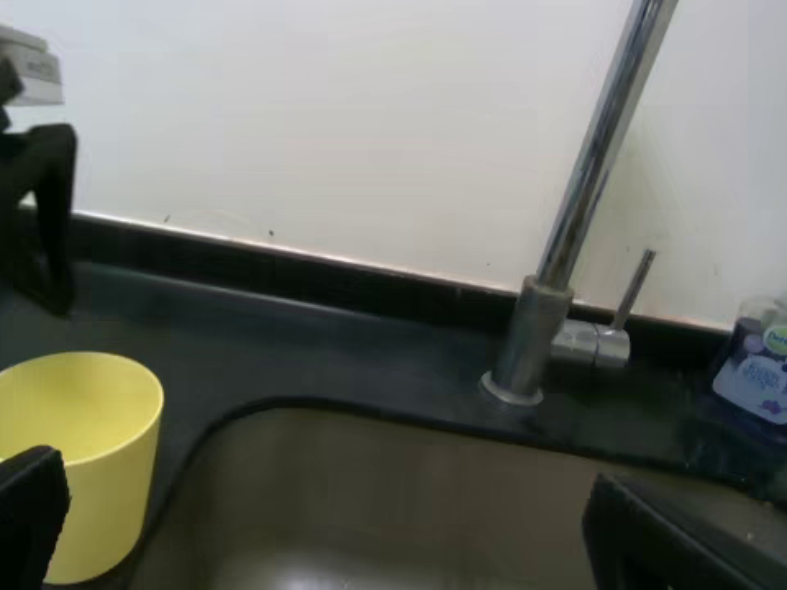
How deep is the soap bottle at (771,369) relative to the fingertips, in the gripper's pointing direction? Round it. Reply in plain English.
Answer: About 26 cm along the axis.
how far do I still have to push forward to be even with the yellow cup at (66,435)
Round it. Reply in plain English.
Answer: Estimated 13 cm.
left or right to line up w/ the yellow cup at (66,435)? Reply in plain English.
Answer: The answer is left.
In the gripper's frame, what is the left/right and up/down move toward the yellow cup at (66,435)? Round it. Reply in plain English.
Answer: In the tool frame, pointing the fingers straight at the yellow cup at (66,435) calls for a shift of 13 cm to the left and 11 cm down.
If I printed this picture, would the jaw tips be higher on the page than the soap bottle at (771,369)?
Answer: No.
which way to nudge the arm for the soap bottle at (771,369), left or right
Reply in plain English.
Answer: It's right for the soap bottle at (771,369).
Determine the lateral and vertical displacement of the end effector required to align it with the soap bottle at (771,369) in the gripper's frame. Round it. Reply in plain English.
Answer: It's 32 cm to the right and 16 cm down in the gripper's frame.
